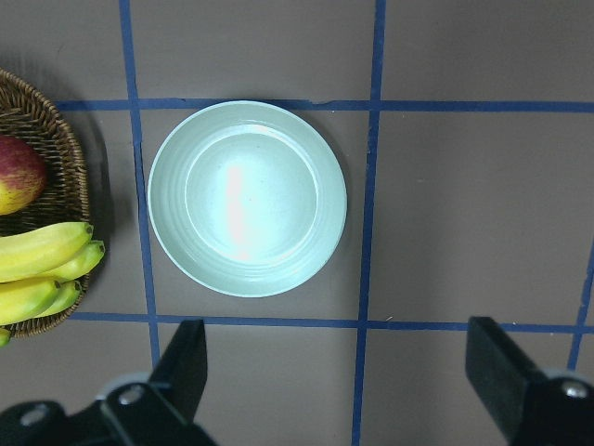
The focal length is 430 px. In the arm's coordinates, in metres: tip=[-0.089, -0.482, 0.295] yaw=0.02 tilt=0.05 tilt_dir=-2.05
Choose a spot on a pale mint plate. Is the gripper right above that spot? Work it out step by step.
Pale mint plate: at (246, 199)
Spot straight below the gripper: (328, 190)
Error right in the image ≈ -0.085 m
Error up in the image ≈ -0.009 m
Image right, in the arm's axes = (cos(yaw), sin(yaw)) = (cos(0.02), sin(0.02)) = (1.000, 0.020)
Image up, in the arm's axes = (-sin(yaw), cos(yaw)) = (-0.020, 1.000)
Move = error right * image right + error up * image up = -0.085 * (1.000, 0.020) + (-0.009) * (-0.020, 1.000) = (-0.085, -0.011) m
Goal = tip + move = (-0.089, -0.482) + (-0.085, -0.011) = (-0.174, -0.493) m
Distance to move = sqrt((-0.085)^2 + (-0.011)^2) = 0.086 m
Lined up (within 0.02 m)? 0.086 >= 0.02, so no
